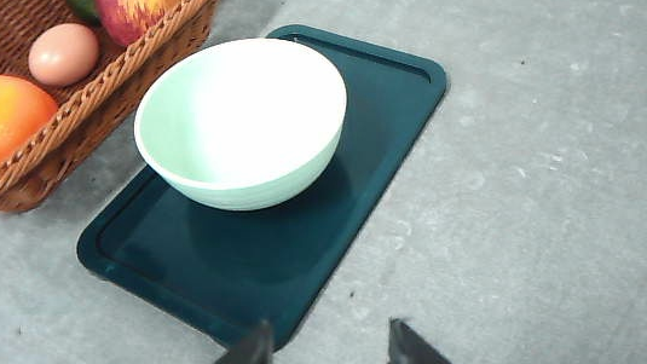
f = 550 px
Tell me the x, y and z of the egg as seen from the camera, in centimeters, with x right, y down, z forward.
(-20.6, -11.9, 43.0)
